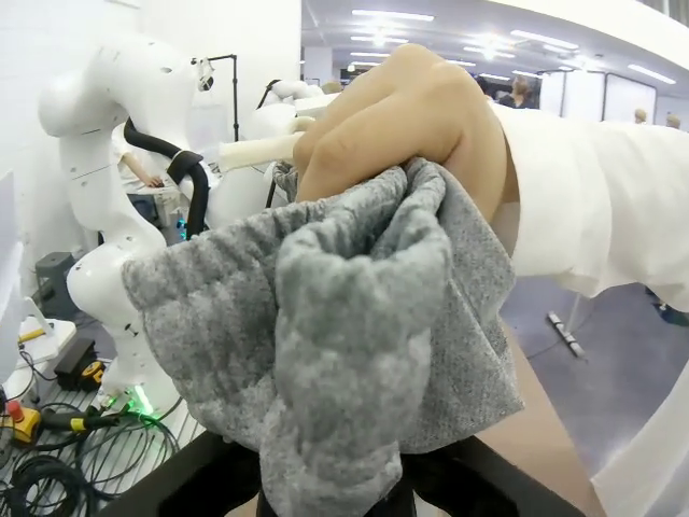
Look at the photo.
1. Need depth of the surface at [638, 46] from the camera.
1) 179 cm
2) 583 cm
3) 323 cm
4) 99 cm
3)
2. camera distance: the surface at [334, 55] less than the surface at [178, 439]?
1) No
2) Yes
1)
3. I'd like to know which is nearer the camera: the surface at [56, 478] or the surface at [619, 390].
1) the surface at [619, 390]
2) the surface at [56, 478]
2)
4. Determine whether the surface at [654, 80] or the surface at [148, 31] is closer to the camera.
1) the surface at [148, 31]
2) the surface at [654, 80]
1)
